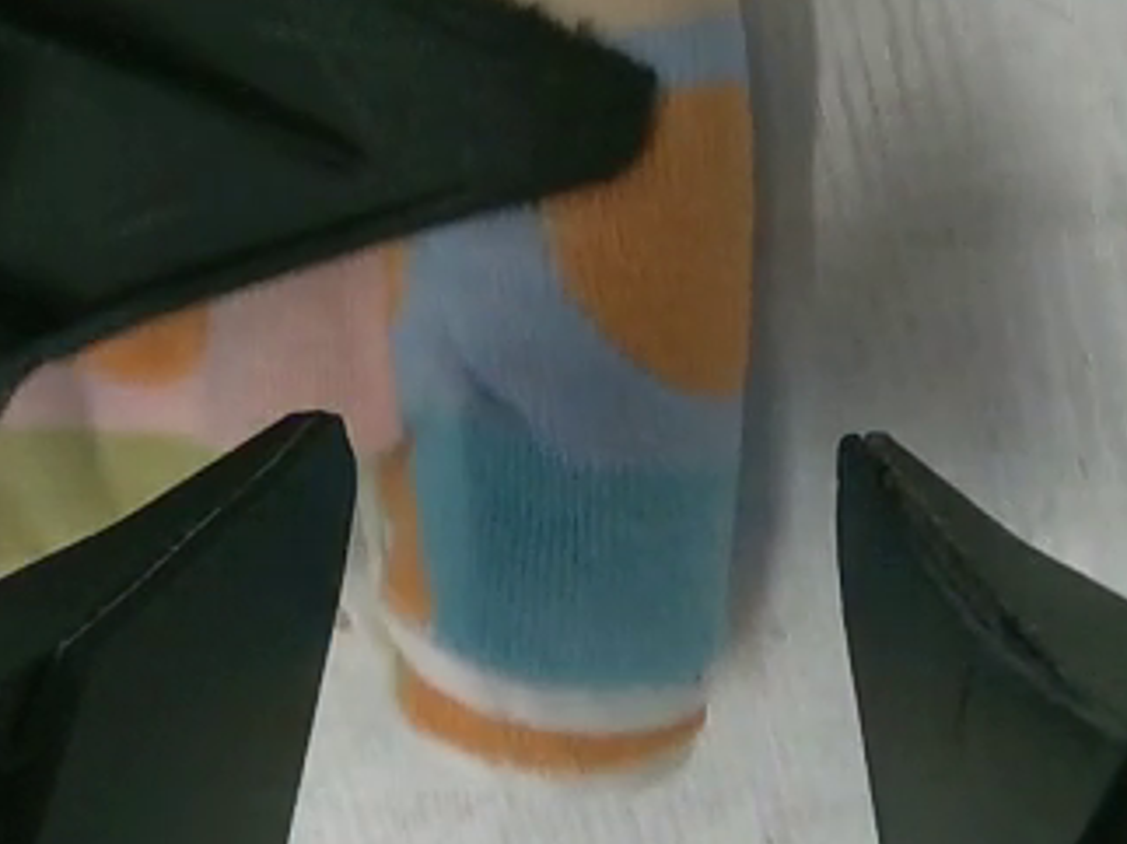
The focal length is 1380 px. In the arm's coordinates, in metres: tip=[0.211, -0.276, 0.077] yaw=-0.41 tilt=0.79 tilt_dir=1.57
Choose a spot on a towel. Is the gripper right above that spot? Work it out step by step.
Towel: pixel (537, 369)
Where the gripper would land: (706, 383)
Offset right in the image ≈ -0.019 m
Offset up in the image ≈ 0.004 m
Image right, in the arm's axes = (cos(yaw), sin(yaw)) = (cos(-0.41), sin(-0.41)) = (0.917, -0.399)
Image up, in the arm's axes = (-sin(yaw), cos(yaw)) = (0.399, 0.917)
Move = offset right × image right + offset up × image up = -0.019 × (0.917, -0.399) + 0.004 × (0.399, 0.917) = (-0.016, 0.011) m
Target = tip + move = (0.211, -0.276) + (-0.016, 0.011) = (0.195, -0.265) m
Length of the move = √((-0.016)² + 0.011²) = 0.019 m
Lined up (within 0.02 m)? 0.019 < 0.02, so yes
